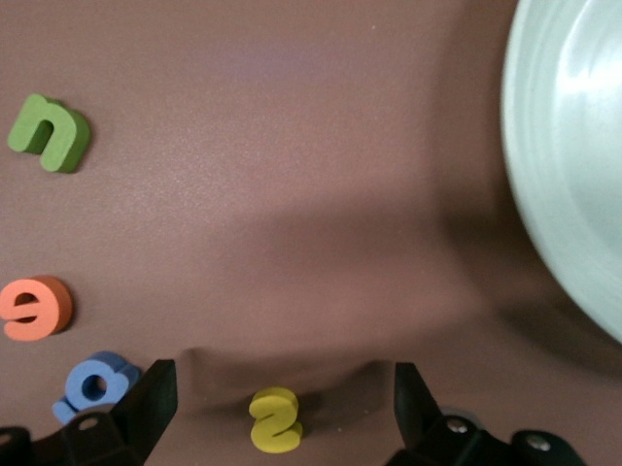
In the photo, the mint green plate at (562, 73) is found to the right of the gripper.
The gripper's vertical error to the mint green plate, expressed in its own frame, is 12.0 centimetres up.
